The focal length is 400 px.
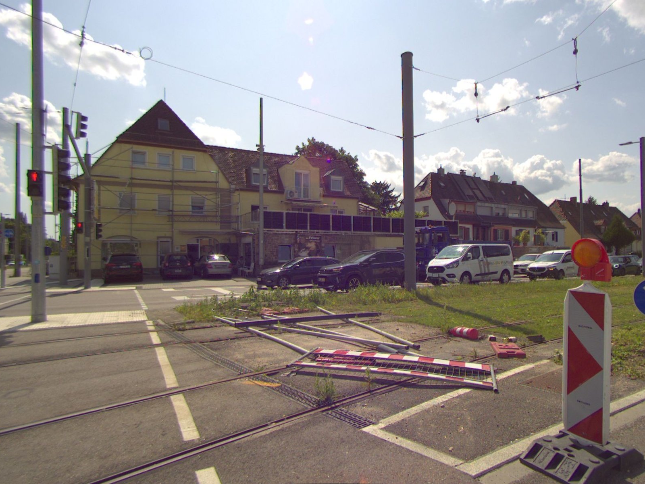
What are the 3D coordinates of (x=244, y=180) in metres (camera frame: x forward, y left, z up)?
(31.44, 6.07, 4.60)

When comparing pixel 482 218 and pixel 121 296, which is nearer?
pixel 121 296

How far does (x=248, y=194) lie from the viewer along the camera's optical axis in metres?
31.5

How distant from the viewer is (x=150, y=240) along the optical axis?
28.3 meters

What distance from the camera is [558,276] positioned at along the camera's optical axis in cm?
2014

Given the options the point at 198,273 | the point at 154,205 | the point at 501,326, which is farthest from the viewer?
the point at 154,205

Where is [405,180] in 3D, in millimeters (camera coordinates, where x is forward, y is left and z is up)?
(14462, -3061, 2180)

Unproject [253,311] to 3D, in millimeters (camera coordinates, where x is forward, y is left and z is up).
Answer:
(9862, 1683, -1648)

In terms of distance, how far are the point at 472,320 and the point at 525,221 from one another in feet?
153

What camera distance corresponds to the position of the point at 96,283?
67.1 feet

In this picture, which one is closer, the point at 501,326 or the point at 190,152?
the point at 501,326

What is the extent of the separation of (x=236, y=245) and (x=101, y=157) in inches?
414

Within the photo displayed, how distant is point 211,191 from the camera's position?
1184 inches

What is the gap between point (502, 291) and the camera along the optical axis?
48.0 ft

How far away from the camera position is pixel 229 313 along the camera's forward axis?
9300mm

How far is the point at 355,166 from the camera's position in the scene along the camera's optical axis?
178 ft

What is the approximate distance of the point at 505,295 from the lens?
13.2 m

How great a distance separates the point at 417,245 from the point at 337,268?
1007 cm

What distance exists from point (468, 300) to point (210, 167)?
23.3 m

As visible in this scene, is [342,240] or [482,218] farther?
[482,218]

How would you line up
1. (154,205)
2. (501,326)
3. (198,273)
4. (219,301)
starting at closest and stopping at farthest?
(501,326), (219,301), (198,273), (154,205)

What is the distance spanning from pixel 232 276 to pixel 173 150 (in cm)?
1096

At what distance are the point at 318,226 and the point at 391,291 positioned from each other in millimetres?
15959
